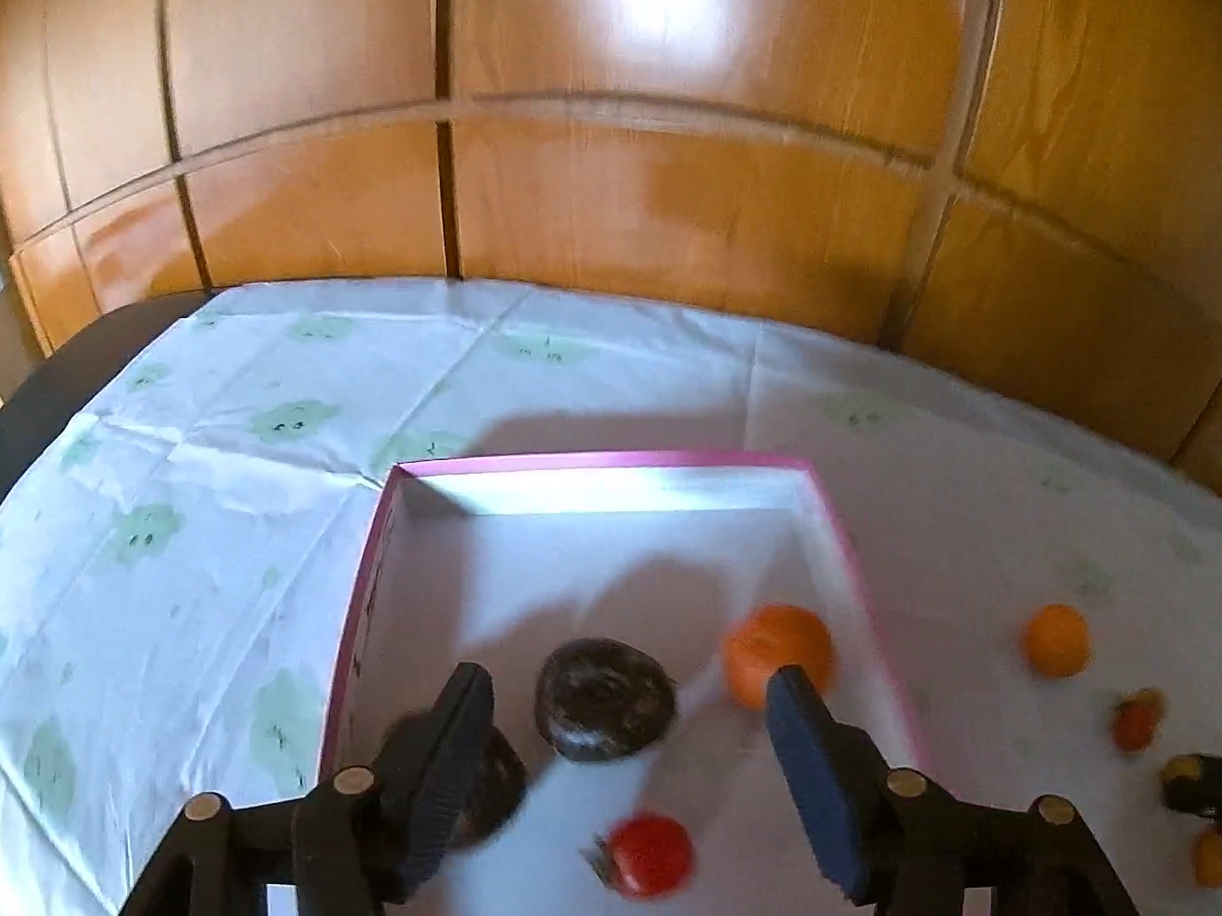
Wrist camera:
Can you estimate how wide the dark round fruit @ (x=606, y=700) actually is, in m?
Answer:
0.045 meters
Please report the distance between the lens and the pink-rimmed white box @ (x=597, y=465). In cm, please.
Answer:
23.1 centimeters
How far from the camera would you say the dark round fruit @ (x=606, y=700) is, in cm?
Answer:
16.1 centimeters
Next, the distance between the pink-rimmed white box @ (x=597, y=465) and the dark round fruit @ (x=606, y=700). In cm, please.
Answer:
10.6 centimeters
